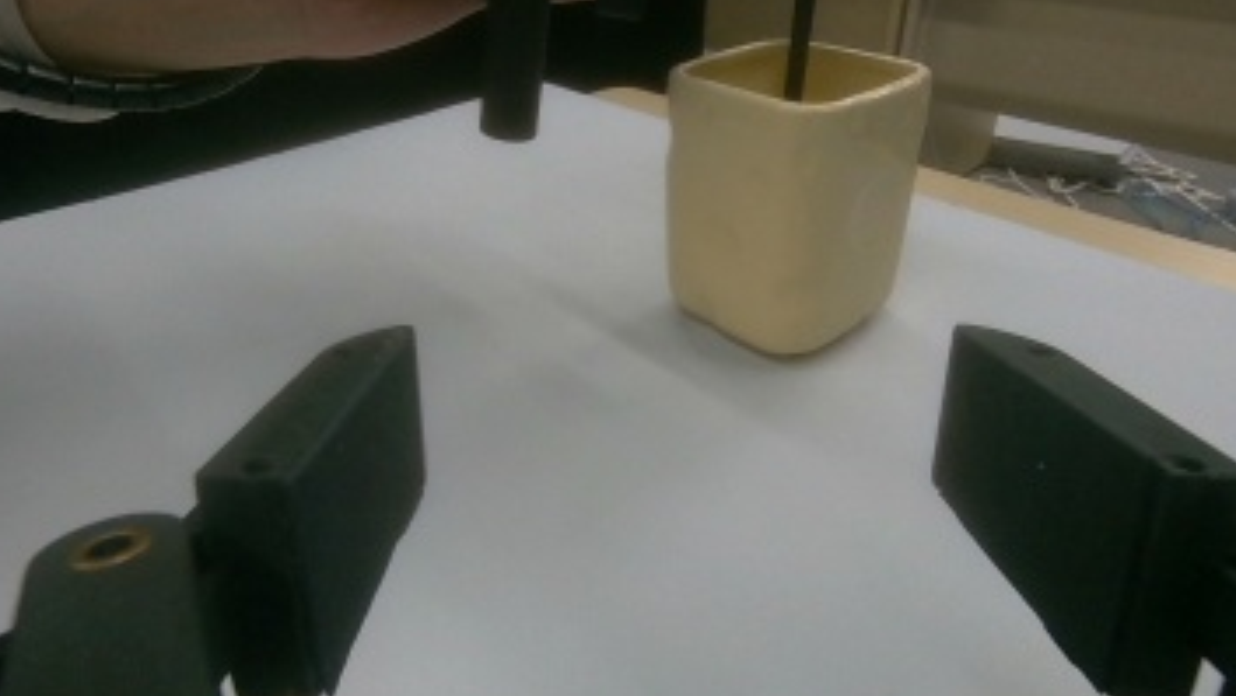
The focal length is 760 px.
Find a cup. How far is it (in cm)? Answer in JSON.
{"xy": [789, 169], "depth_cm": 27.6}
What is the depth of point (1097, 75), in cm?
137.9
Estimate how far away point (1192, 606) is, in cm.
6.9
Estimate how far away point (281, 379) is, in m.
0.330
